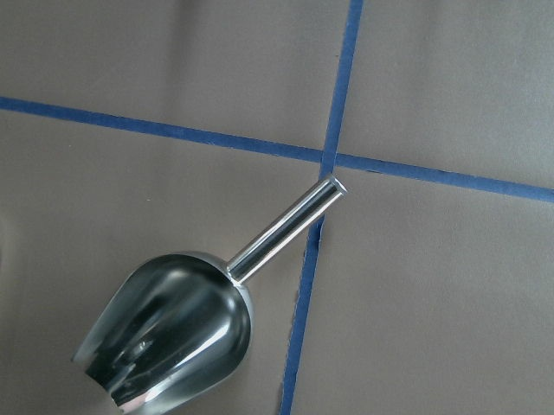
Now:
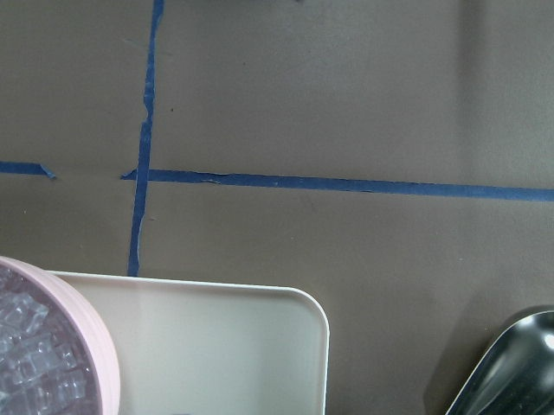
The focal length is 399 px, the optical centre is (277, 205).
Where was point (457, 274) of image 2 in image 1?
[142, 214]
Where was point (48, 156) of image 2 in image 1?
out of view
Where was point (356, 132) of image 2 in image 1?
[61, 56]
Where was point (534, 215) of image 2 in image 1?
[229, 163]
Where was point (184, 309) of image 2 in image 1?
out of view
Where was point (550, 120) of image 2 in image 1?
[262, 67]
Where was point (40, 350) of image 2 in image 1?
out of view
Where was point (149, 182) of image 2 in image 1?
out of view
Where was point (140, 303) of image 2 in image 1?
out of view
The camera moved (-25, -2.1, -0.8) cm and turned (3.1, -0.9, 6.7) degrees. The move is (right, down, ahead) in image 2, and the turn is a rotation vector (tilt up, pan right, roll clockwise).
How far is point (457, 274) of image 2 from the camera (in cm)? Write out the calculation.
Same point in image 1: (142, 214)
Lens distortion: small
With the camera's turn undone = (142, 214) rotated by (-3.1, 0.9, -6.7) degrees = (152, 251)
Parallax in x = 152 - 457 = -305 px
Pixels from centre = 152 - 277 = -125 px
Depth = (focal length * move right - pixels from centre * move ahead) / parallax = (399 * (-25) - (-125) * (-0.8)) / (-305) = (-9975 - 100) / (-305) = -10075 / (-305) = 33.0 cm
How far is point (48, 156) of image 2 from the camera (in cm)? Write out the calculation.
Same point in image 1: out of view, so can't triangulate
Estimated depth ≈ 35.1 cm
